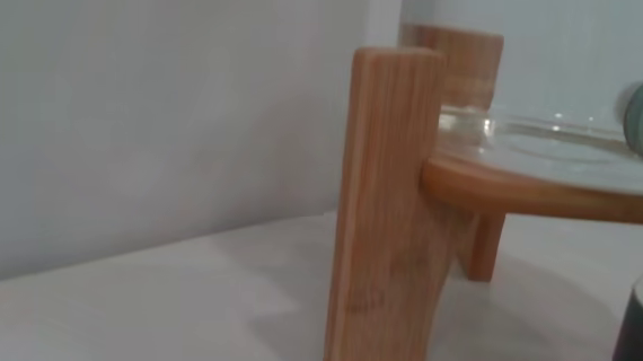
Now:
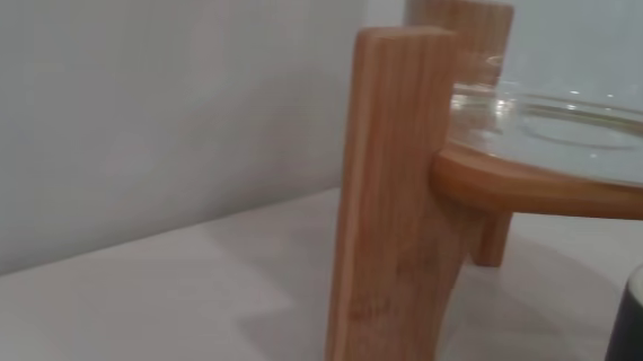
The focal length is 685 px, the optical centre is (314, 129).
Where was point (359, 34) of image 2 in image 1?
[356, 52]
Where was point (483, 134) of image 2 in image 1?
[470, 147]
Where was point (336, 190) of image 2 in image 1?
[334, 206]
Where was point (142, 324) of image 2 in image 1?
[154, 323]
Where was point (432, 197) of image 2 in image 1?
[423, 201]
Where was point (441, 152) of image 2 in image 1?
[430, 159]
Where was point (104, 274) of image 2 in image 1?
[118, 279]
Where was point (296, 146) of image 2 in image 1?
[298, 167]
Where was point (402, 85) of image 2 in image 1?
[396, 98]
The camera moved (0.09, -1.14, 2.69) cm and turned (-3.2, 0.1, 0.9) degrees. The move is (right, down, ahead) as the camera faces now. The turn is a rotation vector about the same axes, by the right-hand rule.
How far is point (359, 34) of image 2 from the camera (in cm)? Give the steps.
Match in image 1: (356, 52)
Lens distortion: small
Corrected for the turn = (356, 52) rotated by (3.2, -0.1, -0.9) degrees = (354, 12)
Disparity in y = 12 - 34 = -22 px
Pixels from centre = 12 - 129 = -117 px
Depth = (focal length · move down - pixels from centre · move ahead) / disparity = (685 · (-1.14) - (-117) · 2.69) / (-22) = (-780.9 - (-314.73)) / (-22) = -466.17 / (-22) = 21.2 cm
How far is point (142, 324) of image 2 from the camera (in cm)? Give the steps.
Match in image 1: (154, 323)
Lens distortion: small
Corrected for the turn = (154, 323) rotated by (3.2, -0.1, -0.9) degrees = (158, 285)
Disparity in y = 285 - 324 = -39 px
Pixels from centre = 285 - 129 = 156 px
Depth = (focal length · move down - pixels from centre · move ahead) / disparity = (685 · (-1.14) - 156 · 2.69) / (-39) = (-780.9 - 419.64) / (-39) = -1200.54 / (-39) = 30.8 cm
